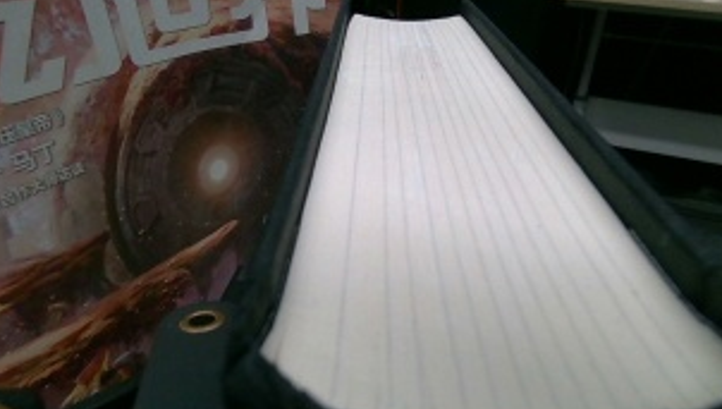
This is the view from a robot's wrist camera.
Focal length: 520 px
Can you estimate how far the surface at [94, 237] is from the red-brown book at [87, 149]? [centimetres]
Answer: 3.1 cm
Compared with the surface at [204, 99], is the surface at [209, 391] closer to the camera?
(1) No
(2) Yes
Answer: (2)
How far does the red-brown book at [87, 149] lie from the point of view of this shot?
(1) 33.2 cm
(2) 9.1 cm
(3) 17.4 cm
Answer: (3)
Of the two, the surface at [111, 271] and the surface at [39, 175], which is closest to the camera?
(1) the surface at [39, 175]
(2) the surface at [111, 271]
Answer: (1)
ok so the surface at [94, 237] and the surface at [637, 3], which one is further away from the camera in this shot
(1) the surface at [94, 237]
(2) the surface at [637, 3]
Answer: (2)
distance camera the surface at [56, 292]
(1) 17.4 cm
(2) 8.3 cm
(3) 1.9 cm
(4) 4.0 cm
Answer: (1)
